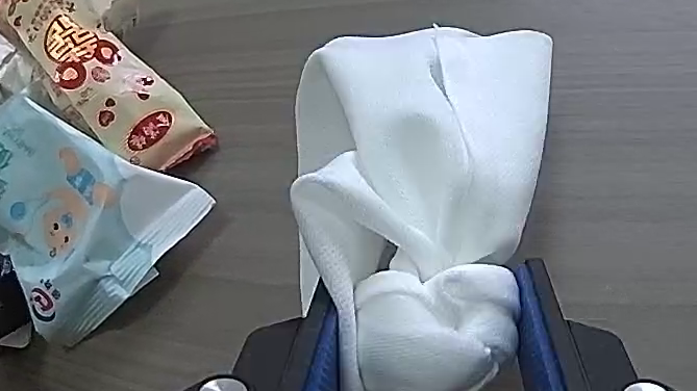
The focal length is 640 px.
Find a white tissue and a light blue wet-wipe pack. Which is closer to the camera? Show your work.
White tissue: at (419, 135), depth: about 12.0 cm
Light blue wet-wipe pack: at (82, 225), depth: about 17.4 cm
Depths: 12.0 < 17.4
Answer: white tissue
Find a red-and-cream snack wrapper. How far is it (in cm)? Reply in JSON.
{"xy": [100, 83], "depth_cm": 19.6}
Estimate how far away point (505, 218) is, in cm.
11.9
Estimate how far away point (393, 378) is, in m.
0.097
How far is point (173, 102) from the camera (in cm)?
20.9
